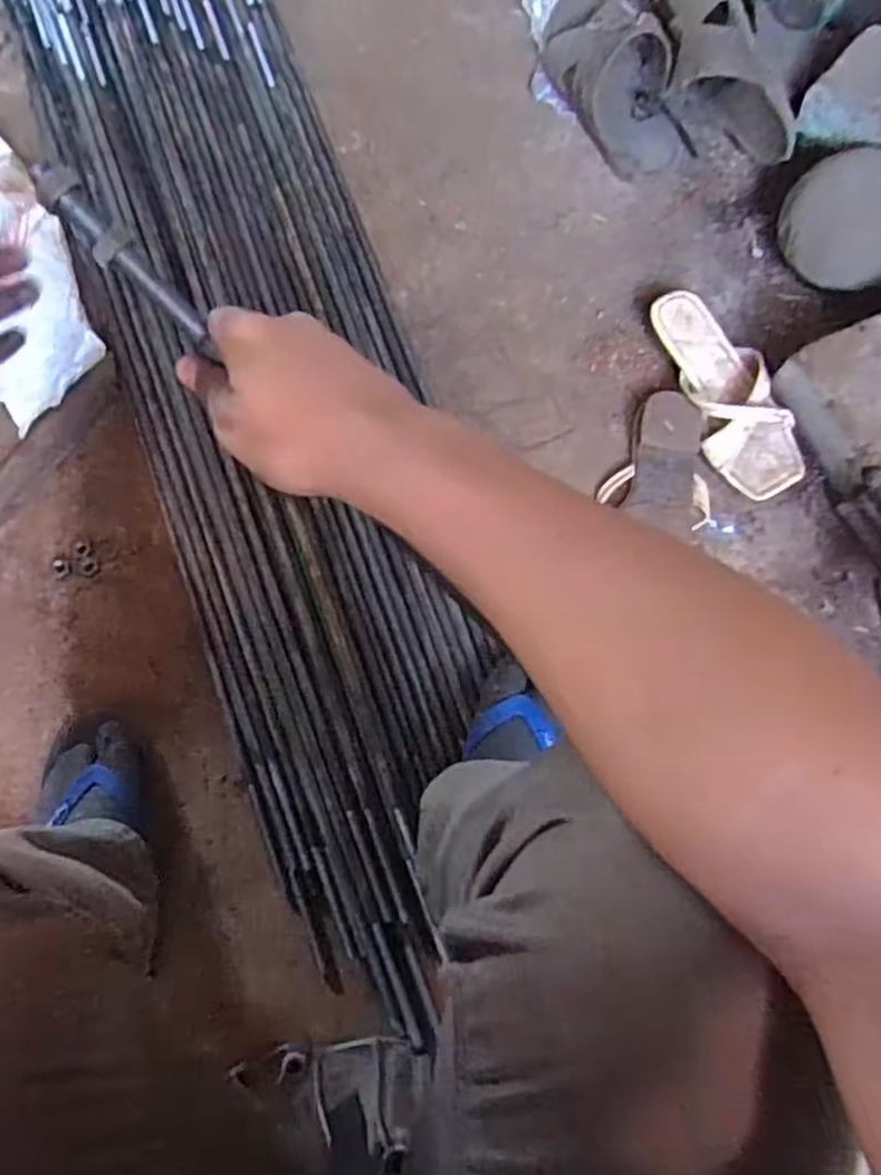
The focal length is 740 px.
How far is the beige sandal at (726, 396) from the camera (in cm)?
79.1
